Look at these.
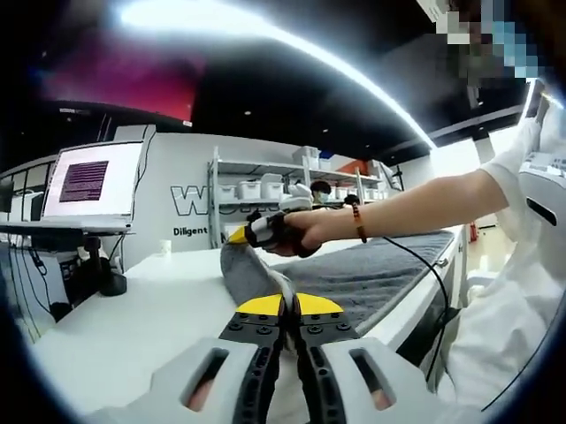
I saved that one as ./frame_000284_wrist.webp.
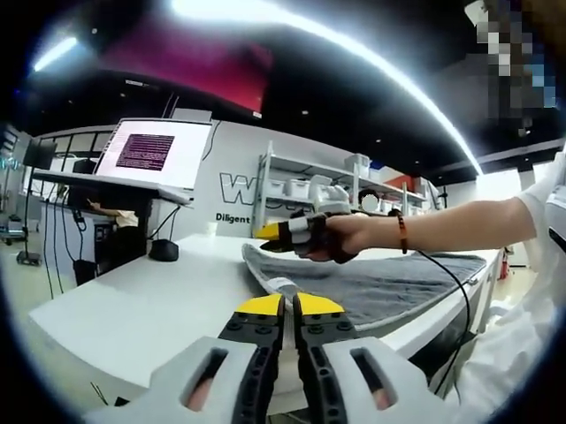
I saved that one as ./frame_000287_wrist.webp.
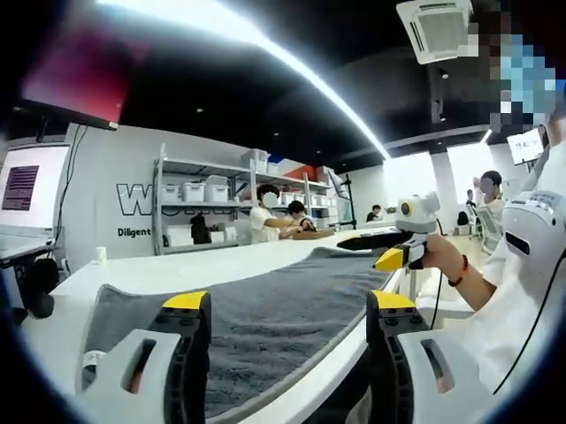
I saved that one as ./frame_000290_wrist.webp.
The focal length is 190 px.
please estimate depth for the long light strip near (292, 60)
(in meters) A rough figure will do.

1.5

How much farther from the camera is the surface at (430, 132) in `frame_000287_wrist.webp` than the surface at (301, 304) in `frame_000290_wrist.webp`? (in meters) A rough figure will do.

2.3

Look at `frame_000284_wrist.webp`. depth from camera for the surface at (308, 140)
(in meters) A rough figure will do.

3.7

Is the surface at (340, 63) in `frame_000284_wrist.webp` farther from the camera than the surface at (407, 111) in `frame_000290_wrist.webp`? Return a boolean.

false

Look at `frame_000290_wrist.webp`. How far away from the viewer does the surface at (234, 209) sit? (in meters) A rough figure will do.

3.3

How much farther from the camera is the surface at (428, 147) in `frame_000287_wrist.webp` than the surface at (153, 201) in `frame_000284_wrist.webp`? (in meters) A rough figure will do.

0.8

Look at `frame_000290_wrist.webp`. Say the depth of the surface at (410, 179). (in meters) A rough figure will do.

4.5

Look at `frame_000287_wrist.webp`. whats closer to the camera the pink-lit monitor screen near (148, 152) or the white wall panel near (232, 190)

pink-lit monitor screen

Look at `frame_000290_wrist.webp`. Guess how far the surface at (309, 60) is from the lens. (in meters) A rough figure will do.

1.8

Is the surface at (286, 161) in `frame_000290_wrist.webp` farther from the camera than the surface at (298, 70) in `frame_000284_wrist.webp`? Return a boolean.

true

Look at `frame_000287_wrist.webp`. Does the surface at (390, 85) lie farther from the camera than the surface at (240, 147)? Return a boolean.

false

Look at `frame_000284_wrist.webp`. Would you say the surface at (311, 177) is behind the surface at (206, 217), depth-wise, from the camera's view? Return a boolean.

true

